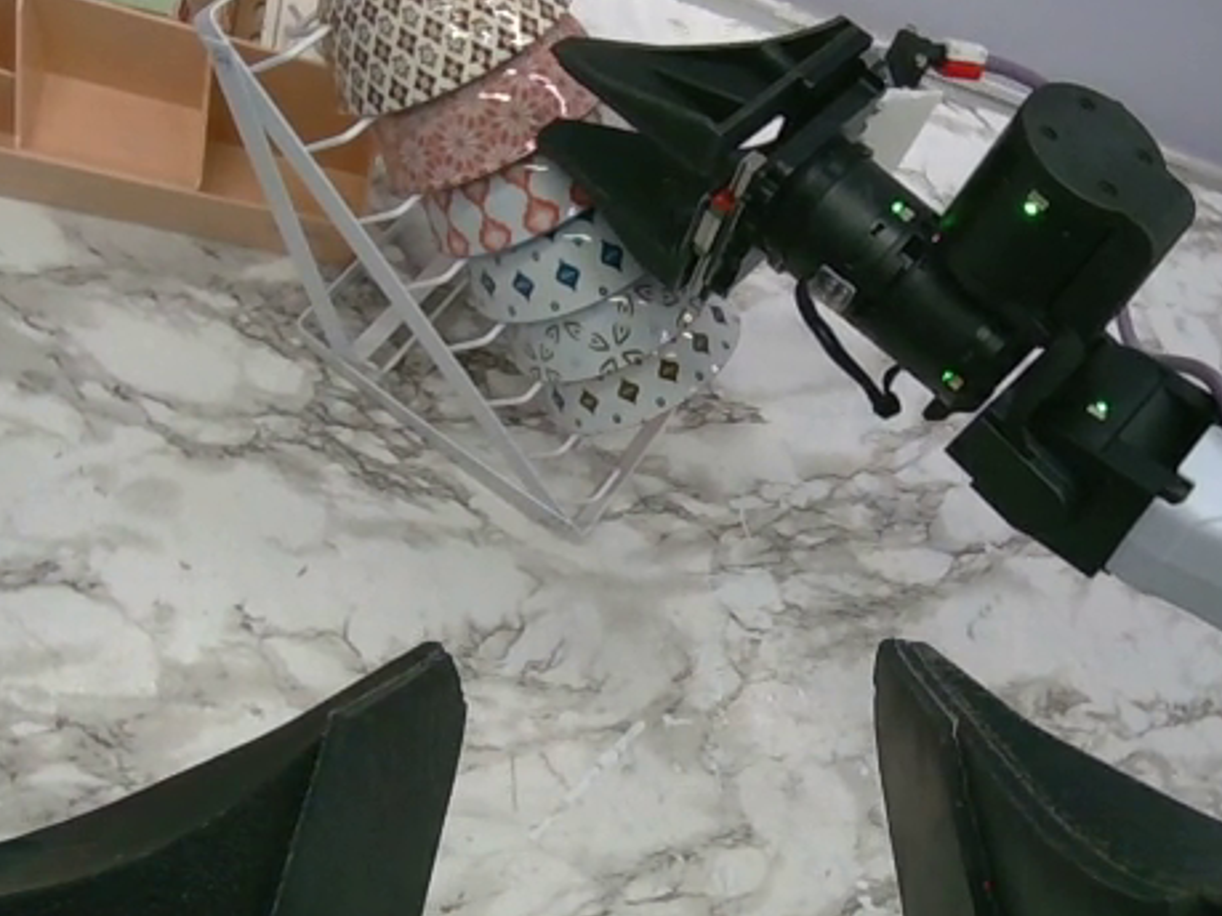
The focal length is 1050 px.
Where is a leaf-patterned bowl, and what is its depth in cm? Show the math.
Position in the image: (629, 326)
Edge pixels: (592, 308), (614, 368)
Size in pixels = sqrt((614 - 592)^2 + (368 - 308)^2) = 64 px
True size ≈ 3.0 cm
Depth = focal length * true size / size in pixels = 1050 * 3.0 / 64 = 49.2 cm
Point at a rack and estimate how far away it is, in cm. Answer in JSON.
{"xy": [499, 440], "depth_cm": 55.1}
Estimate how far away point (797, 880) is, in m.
0.613
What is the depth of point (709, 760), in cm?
61.1
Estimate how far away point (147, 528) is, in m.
0.518
